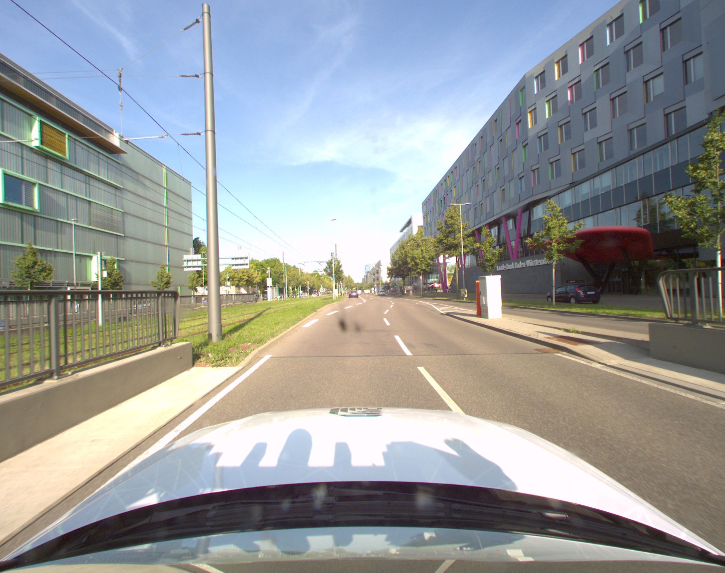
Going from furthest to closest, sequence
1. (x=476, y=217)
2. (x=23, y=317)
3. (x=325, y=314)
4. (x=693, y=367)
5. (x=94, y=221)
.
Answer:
(x=476, y=217)
(x=94, y=221)
(x=325, y=314)
(x=693, y=367)
(x=23, y=317)

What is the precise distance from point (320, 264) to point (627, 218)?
1781 inches

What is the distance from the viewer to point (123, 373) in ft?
14.2

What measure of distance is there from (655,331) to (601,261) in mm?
30668

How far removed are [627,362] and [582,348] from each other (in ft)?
3.36

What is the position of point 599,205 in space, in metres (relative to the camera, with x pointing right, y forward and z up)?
(22.87, 31.97, 7.68)

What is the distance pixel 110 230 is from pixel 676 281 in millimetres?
57418

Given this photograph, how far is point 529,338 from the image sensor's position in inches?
358

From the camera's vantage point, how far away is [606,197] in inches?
1231

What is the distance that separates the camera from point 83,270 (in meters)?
40.2

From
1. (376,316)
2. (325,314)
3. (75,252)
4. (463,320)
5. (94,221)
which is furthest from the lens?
(94,221)

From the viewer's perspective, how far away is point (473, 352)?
753 centimetres

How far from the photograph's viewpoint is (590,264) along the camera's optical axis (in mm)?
36448

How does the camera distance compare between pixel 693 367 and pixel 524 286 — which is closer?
pixel 693 367

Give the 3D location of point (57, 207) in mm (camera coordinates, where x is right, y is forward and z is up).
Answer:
(-35804, 36567, 9065)

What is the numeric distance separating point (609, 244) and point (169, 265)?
2575 inches

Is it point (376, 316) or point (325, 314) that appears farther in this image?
point (325, 314)

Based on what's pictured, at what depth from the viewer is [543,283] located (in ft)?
132

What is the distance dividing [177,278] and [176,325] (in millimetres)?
65503

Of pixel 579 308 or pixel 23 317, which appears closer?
pixel 23 317

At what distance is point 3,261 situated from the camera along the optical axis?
101 feet

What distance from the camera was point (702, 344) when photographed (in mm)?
5590

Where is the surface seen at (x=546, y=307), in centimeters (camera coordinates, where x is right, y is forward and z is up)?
(1071, 1929, -119)
